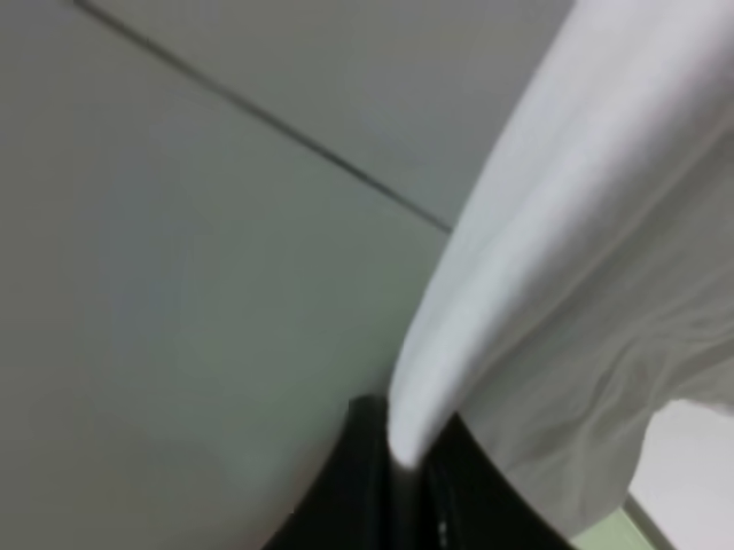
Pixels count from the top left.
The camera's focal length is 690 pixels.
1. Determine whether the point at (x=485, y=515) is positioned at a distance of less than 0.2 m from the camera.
yes
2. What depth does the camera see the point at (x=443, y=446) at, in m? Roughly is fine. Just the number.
0.10
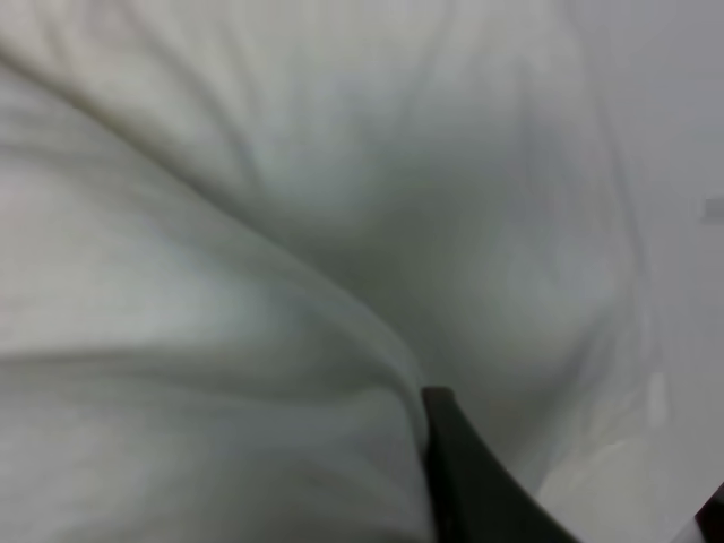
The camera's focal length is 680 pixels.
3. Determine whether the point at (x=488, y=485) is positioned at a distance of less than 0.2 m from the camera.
yes
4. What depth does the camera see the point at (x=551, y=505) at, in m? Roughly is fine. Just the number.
0.28
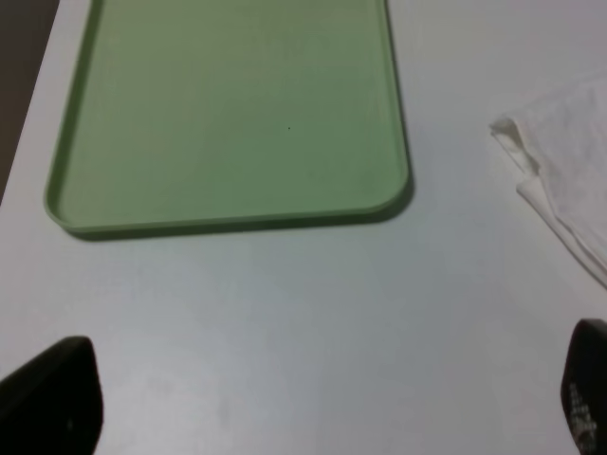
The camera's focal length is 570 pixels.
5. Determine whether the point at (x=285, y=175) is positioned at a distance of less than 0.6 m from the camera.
yes
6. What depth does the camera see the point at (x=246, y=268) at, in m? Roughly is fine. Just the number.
0.40
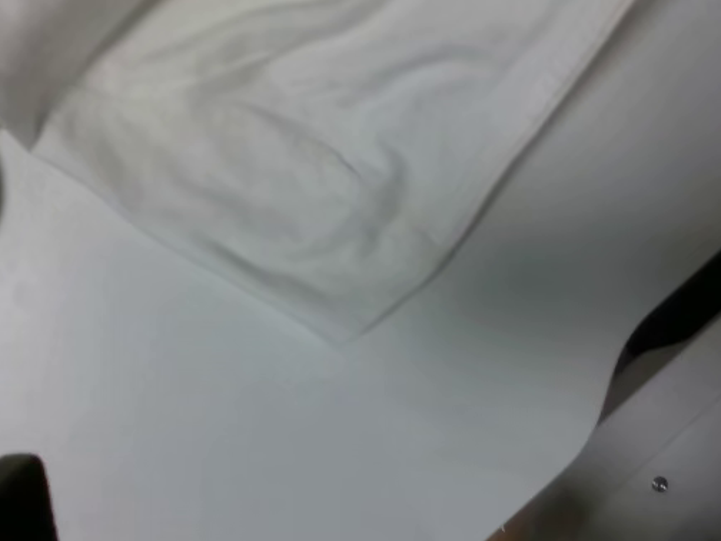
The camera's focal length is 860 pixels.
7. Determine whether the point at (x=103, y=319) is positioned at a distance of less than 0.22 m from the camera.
no
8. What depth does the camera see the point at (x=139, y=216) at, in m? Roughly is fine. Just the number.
0.31
